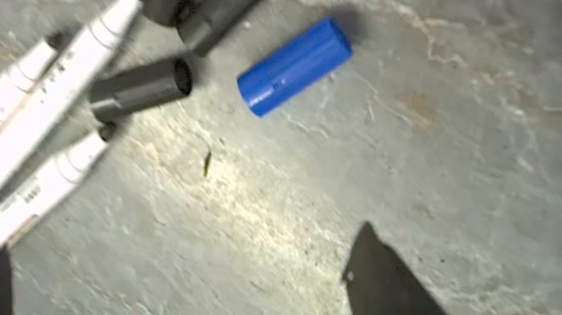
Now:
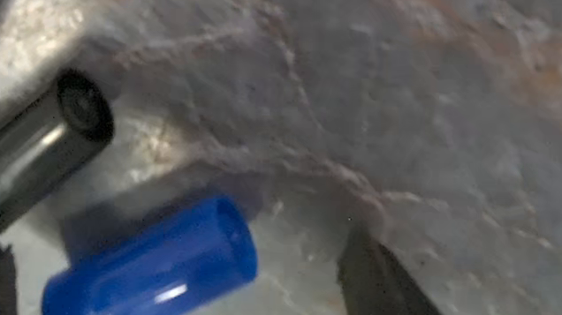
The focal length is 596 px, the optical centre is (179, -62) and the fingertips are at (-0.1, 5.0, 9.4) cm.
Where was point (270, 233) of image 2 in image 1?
[363, 49]
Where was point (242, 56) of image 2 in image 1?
out of view
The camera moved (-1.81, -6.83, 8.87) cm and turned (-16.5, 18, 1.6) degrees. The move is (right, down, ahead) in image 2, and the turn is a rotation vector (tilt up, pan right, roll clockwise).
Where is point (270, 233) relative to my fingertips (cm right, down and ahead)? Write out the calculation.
In image 1: (363, 49)
Lens distortion: small
Without the rotation = (363, 49) rotated by (16.5, -18, -1.6) degrees = (169, -129)
Disparity in y = -129 - 233 = -362 px
Pixels from centre = -129 - (-62) = -67 px
Depth = (focal length × move down - pixels from centre × move ahead) / disparity = (596 × (-6.83) - (-67) × 8.87) / (-362) = (-4070.68 - (-594.29)) / (-362) = -3476.39 / (-362) = 9.6 cm
Right of the camera ≈ 1.5 cm
Down from the camera ≈ 4.5 cm
From the fingertips = (right, down, depth) - fingertips = (1.5, 4.5, 9.6) - (-0.1, 5.0, 9.4) = (1.6, -0.5, 0.2) cm
Is that point where the fingertips would close? yes
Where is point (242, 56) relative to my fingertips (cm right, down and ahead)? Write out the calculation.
In image 1: out of view, so can't triangulate
Estimated depth ≈ 9.0 cm
Right of the camera = (x - centre x) × depth / focal length = (242 - 179) × 9.0 / 596 = 1.0 cm
Down from the camera = (y - centre y) × depth / focal length = (56 - (-62)) × 9.0 / 596 = 1.8 cm
From the fingertips = (right, down, depth) - fingertips = (1.0, 1.8, 9.0) - (-0.1, 5.0, 9.4) = (1.1, -3.2, -0.4) cm
Is that point where the fingertips would close? no
